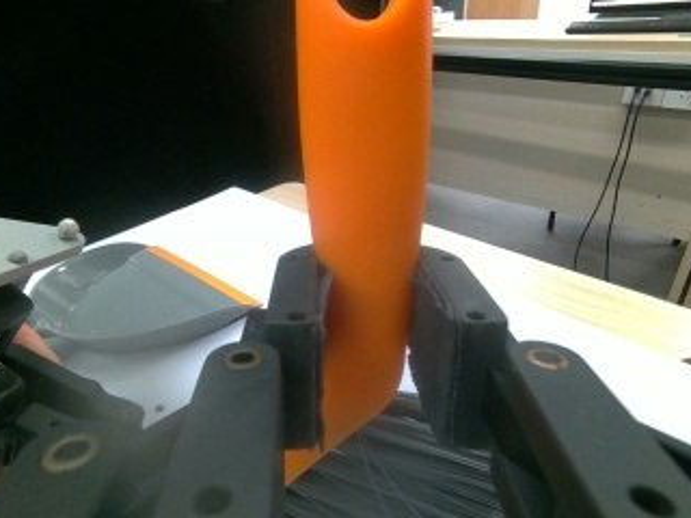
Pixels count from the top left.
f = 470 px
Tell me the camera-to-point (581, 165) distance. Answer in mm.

1338 millimeters.

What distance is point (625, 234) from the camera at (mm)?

1724 millimeters.

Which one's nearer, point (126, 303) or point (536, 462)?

Point (536, 462).

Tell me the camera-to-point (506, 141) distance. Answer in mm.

1465 millimeters.

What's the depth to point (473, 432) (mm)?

80 millimeters.

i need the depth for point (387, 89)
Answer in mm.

81 millimeters.

